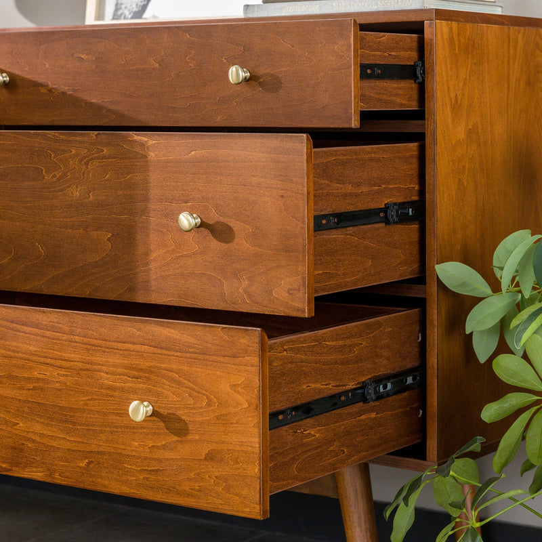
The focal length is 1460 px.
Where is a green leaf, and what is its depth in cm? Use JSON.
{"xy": [463, 279], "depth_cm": 220.7}
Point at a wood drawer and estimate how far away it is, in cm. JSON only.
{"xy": [383, 59], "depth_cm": 219.2}
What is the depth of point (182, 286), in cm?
218.2
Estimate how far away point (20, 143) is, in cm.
232.3
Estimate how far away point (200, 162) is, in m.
2.135
